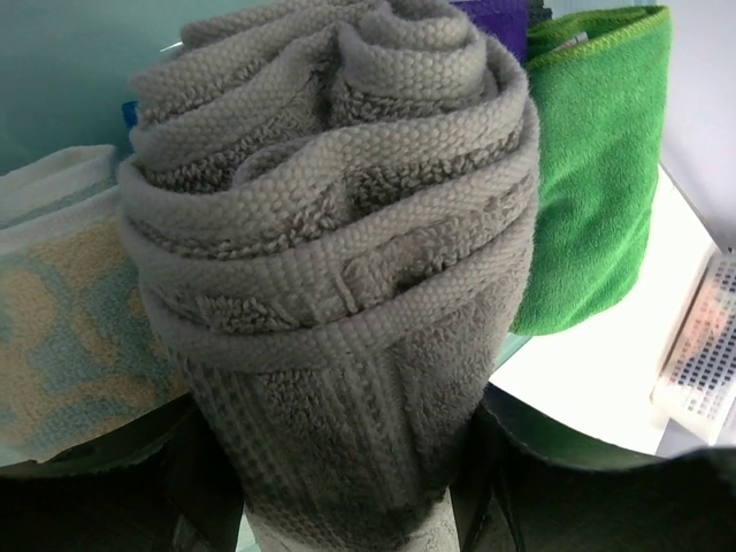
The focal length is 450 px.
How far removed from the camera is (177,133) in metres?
0.07

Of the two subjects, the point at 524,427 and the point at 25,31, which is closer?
the point at 524,427

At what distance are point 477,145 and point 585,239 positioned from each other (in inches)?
6.62

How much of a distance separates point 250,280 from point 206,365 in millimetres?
20

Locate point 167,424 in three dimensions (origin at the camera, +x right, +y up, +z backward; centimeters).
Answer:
(-4.0, -2.8, -8.5)

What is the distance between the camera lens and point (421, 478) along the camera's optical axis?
0.303 feet

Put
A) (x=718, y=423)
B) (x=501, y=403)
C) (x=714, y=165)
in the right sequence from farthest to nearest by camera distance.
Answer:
(x=718, y=423), (x=714, y=165), (x=501, y=403)

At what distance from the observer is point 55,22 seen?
6.25 inches

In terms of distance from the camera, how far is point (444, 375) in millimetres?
81

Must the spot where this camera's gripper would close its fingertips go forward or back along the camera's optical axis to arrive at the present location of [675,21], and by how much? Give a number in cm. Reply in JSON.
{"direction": "forward", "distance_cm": 16.5}

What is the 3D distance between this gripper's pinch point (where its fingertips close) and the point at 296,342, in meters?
0.08

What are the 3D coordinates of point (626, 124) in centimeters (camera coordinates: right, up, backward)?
(10.4, 6.4, -18.4)

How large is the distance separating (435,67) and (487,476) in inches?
2.92

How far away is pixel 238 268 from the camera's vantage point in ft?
0.21

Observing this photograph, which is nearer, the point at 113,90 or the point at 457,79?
the point at 457,79

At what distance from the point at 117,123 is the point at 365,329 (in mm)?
164

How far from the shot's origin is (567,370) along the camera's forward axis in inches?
20.34

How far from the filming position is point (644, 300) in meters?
0.61

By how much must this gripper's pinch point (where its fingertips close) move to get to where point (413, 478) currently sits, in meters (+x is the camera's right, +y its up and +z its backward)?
(0.016, -0.016, 0.057)

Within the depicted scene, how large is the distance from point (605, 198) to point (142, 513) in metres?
0.21

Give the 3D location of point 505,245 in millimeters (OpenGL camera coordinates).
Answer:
(21, 6, -74)

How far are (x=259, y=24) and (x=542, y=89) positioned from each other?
0.13m

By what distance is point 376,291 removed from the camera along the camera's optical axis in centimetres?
7.1

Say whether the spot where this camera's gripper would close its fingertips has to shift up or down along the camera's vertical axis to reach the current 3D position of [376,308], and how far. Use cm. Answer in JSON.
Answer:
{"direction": "up", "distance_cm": 2.0}

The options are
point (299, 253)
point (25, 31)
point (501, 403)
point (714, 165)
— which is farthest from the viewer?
point (714, 165)

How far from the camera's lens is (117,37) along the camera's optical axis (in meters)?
0.17

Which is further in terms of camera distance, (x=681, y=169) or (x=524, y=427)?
(x=681, y=169)
